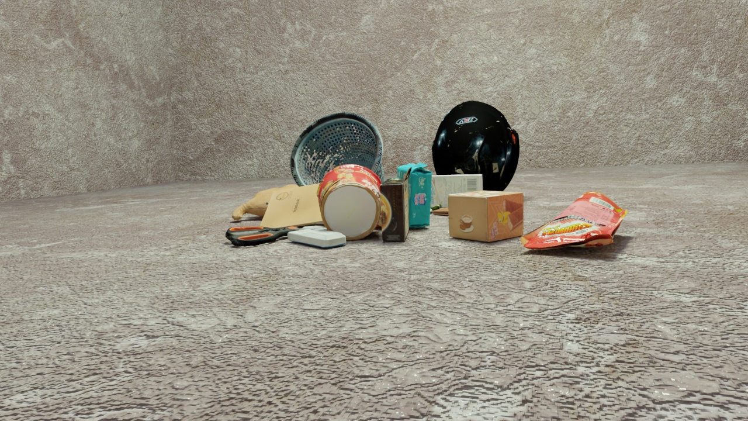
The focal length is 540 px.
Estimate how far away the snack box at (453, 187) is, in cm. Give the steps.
Edge pixels: (432, 189), (482, 189)
True size across the view: about 13.1 cm
Size in pixels = 482 - 432 = 50 px
Depth = focal length * true size / size in pixels = 540 * 13.1 / 50 = 141.5 cm
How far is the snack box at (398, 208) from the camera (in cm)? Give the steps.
Edge pixels: (410, 168), (384, 241)
True size across the view: about 14.3 cm
Size in pixels = sqrt((410 - 384)^2 + (241 - 168)^2) = 77 px
Depth = focal length * true size / size in pixels = 540 * 14.3 / 77 = 100.3 cm
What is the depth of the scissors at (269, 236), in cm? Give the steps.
Edge pixels: (228, 228), (303, 228)
True size across the view: about 14.4 cm
Size in pixels = 303 - 228 = 75 px
Depth = focal length * true size / size in pixels = 540 * 14.4 / 75 = 103.7 cm
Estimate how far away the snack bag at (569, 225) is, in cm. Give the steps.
Edge pixels: (521, 237), (615, 231)
True size across the view: about 14.8 cm
Size in pixels = sqrt((615 - 521)^2 + (237 - 231)^2) = 94 px
Depth = focal length * true size / size in pixels = 540 * 14.8 / 94 = 85.0 cm
